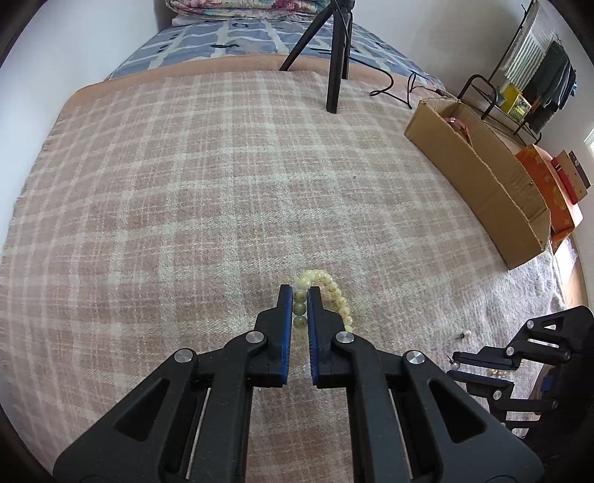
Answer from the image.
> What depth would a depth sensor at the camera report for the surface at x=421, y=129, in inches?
10 inches
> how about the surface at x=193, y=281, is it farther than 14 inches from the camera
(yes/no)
No
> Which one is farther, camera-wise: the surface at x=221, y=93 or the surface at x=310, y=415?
The surface at x=221, y=93
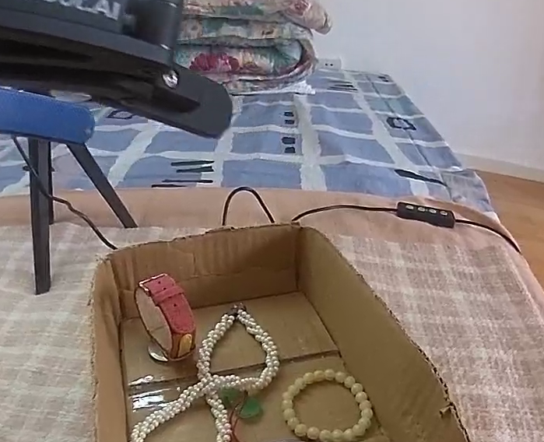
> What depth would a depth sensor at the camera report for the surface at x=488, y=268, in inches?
17 inches
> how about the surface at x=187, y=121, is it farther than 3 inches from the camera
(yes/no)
Yes
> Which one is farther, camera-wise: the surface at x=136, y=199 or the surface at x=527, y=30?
The surface at x=527, y=30
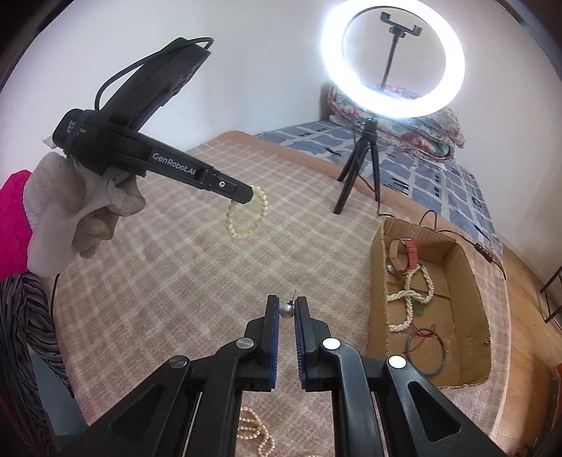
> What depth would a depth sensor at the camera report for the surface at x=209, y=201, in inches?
16 inches
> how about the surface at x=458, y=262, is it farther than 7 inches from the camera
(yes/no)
Yes
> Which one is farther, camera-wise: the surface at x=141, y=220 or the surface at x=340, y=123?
The surface at x=340, y=123
